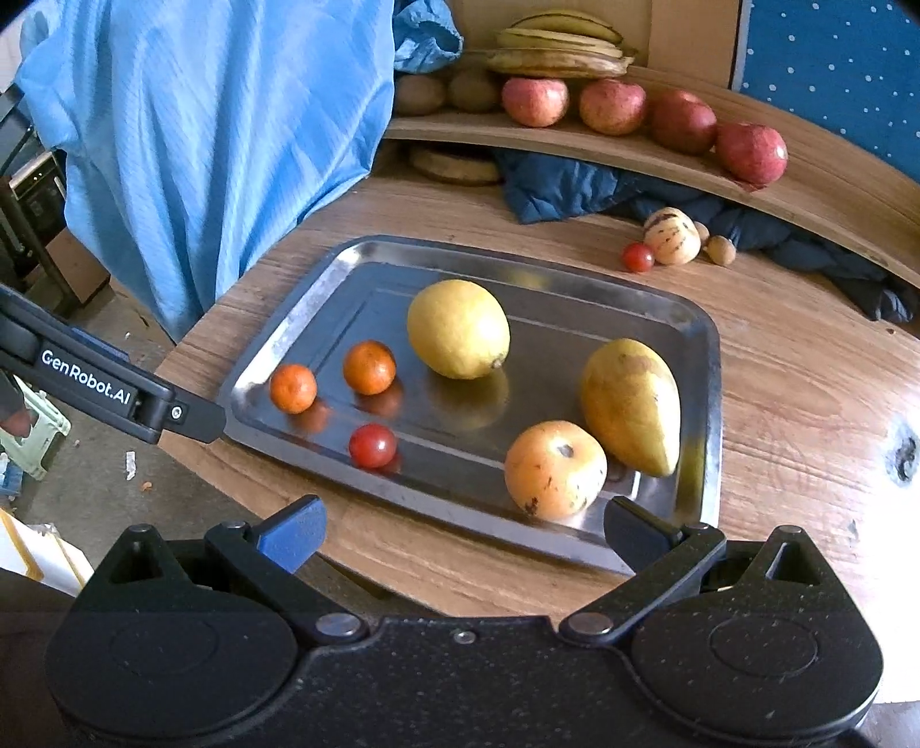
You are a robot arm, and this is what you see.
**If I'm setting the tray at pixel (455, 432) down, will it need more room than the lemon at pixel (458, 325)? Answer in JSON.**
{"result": "yes"}

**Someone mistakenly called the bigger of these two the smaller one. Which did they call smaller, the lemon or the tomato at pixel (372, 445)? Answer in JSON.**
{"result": "the lemon"}

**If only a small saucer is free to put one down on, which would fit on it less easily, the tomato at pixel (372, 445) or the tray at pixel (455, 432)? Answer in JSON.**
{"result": "the tray"}

